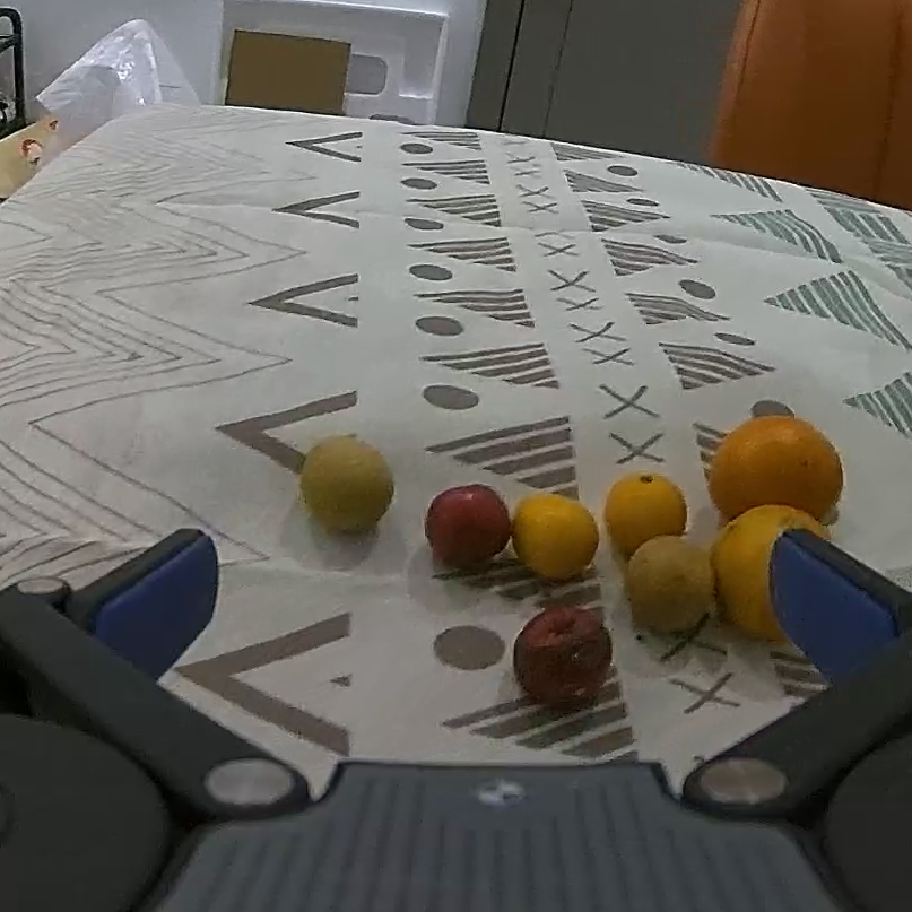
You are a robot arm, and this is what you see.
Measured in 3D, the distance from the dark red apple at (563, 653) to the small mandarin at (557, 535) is 40 mm.
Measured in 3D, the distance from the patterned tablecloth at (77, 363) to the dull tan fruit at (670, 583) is 205 mm.
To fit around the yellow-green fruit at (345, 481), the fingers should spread 26 mm.
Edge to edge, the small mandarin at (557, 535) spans 24 mm.
